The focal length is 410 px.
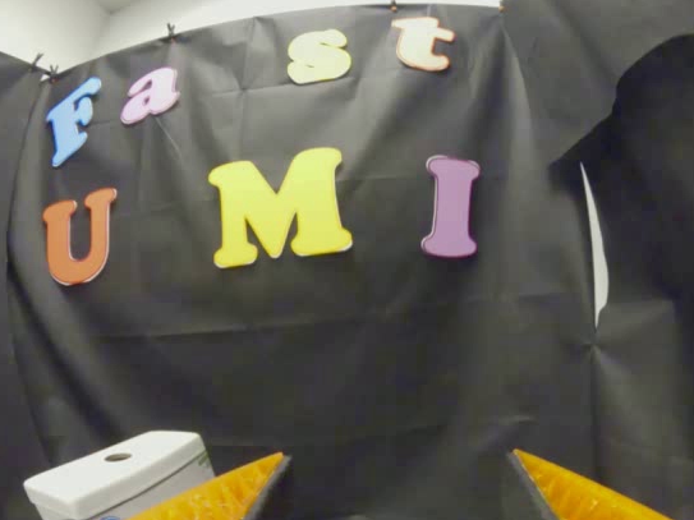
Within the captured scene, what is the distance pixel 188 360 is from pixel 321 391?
415 millimetres

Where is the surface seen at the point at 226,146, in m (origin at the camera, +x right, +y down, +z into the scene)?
(-0.376, -0.402, 1.187)

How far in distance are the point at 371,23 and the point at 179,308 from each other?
4.149 feet

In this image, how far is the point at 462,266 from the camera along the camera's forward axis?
1.105 metres

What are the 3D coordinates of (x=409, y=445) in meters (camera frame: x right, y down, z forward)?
(0.171, 0.623, 1.089)

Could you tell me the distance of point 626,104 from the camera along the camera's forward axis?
2.027 ft

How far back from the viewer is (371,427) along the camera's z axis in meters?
1.099

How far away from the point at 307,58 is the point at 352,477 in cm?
154.5

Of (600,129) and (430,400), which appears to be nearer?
(600,129)

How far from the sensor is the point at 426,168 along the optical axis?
1.127m

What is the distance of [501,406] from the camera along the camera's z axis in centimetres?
104.8

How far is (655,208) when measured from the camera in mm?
598

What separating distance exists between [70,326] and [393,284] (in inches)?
43.06

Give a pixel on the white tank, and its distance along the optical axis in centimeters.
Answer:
[114, 475], 45.6 centimeters

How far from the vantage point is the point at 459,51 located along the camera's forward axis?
3.906 feet

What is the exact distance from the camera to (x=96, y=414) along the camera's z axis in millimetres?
1117

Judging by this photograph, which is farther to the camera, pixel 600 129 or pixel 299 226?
pixel 299 226
